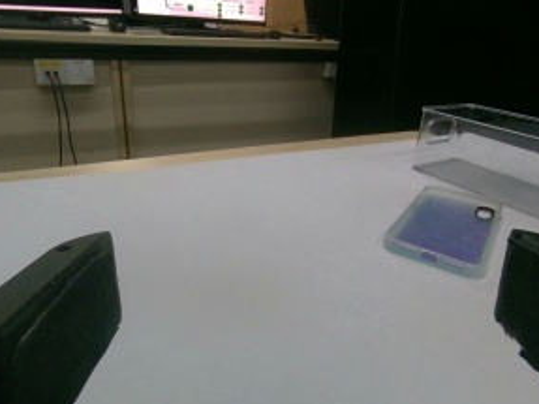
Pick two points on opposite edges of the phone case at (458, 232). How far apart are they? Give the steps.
Actual size ≈ 7.6 cm
Edge pixels: (401, 216), (491, 242)
Apparent size = √((491 − 401)² + (242 − 216)²) = 94 px
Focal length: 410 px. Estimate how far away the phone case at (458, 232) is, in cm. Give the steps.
Distance = focal length × actual size ÷ apparent size = 410 × 7.6 ÷ 94 = 33.1 cm
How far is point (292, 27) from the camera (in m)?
2.136
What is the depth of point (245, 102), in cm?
170.4
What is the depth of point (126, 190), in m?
0.382
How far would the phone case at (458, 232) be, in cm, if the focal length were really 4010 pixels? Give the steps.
Distance = focal length × actual size ÷ apparent size = 4010 × 7.6 ÷ 94 = 324.2 cm
